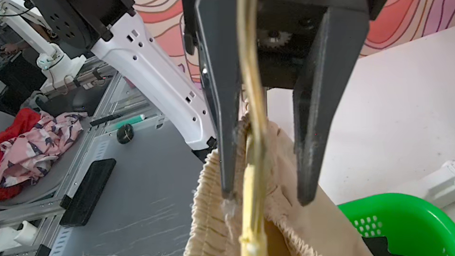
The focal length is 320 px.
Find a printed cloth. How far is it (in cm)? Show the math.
Location: (32, 151)
Opposite edges: (26, 131), (51, 165)
Apparent size = √((51 − 26)² + (165 − 131)²) = 42 px
Actual size ≈ 13.4 cm
Distance = focal length × actual size ÷ apparent size = 320 × 13.4 ÷ 42 = 102.1 cm
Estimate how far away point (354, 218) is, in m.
0.383
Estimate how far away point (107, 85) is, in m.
1.193
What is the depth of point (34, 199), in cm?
98.0
